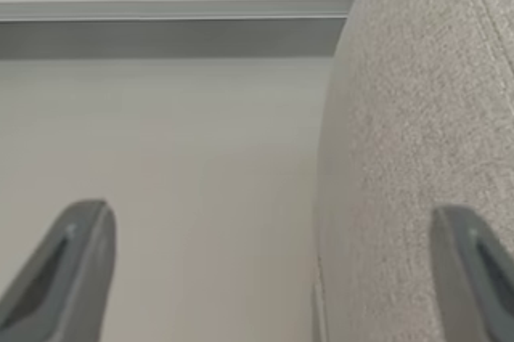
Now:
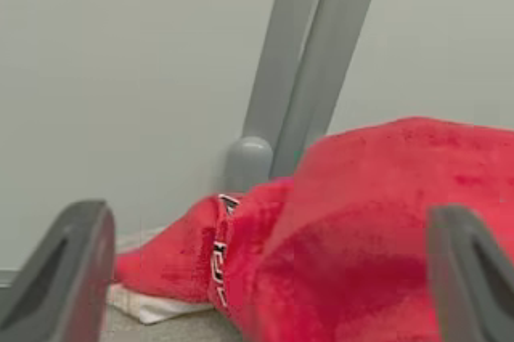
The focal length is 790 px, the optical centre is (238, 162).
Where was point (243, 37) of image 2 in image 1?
out of view
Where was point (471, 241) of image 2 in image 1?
on the gripper
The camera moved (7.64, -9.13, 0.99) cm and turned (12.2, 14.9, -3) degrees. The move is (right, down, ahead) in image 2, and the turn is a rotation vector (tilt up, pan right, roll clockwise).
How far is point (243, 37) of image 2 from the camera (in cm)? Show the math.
Match in image 1: out of view, so can't triangulate
Depth by eye ≈ 61.3 cm
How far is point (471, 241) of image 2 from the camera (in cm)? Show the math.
Match in image 1: it moves with the camera, so can't triangulate
Depth by eye ≈ 9.8 cm
